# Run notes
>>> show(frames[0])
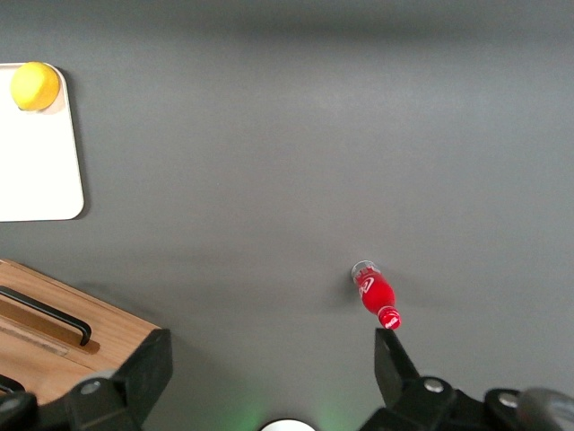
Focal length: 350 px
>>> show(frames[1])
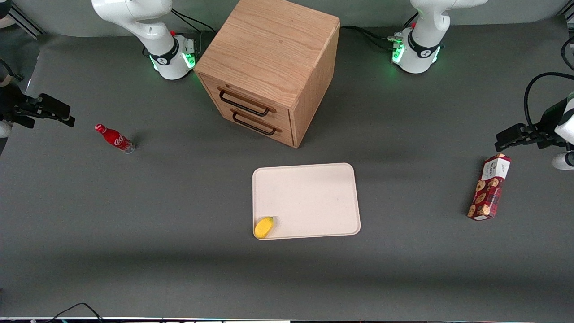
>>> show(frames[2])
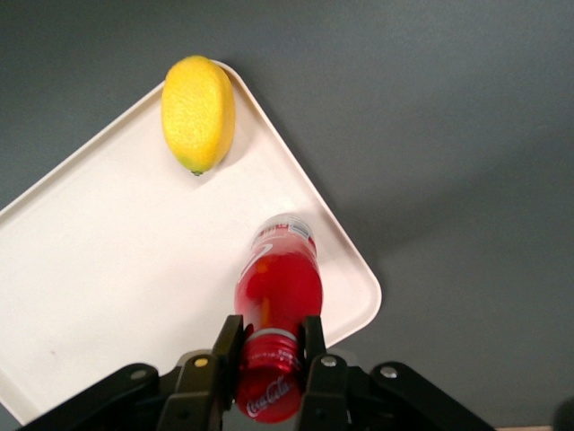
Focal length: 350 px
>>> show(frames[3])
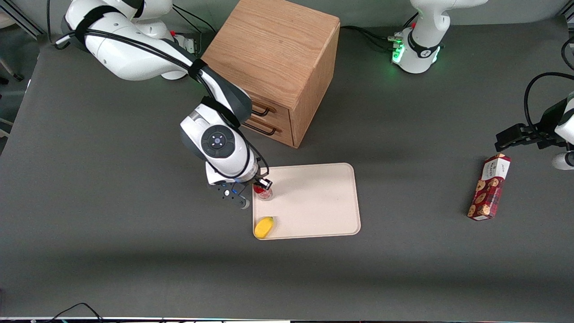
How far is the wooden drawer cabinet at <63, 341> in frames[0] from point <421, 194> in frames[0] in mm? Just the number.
641

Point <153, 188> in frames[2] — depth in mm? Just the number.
297

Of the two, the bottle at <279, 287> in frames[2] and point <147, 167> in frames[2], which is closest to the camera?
bottle at <279, 287> in frames[2]

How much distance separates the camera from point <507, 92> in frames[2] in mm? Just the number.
274

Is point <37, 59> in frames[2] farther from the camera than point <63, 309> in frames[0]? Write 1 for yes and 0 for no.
0

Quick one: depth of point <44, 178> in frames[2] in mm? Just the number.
296

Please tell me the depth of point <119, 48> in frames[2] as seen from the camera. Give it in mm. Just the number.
277

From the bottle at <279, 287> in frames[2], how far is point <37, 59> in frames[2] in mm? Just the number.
291

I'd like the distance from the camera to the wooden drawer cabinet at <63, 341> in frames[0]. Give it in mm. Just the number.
526

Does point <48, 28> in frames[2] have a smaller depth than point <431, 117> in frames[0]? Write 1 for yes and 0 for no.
1

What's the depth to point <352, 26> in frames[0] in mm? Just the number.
574

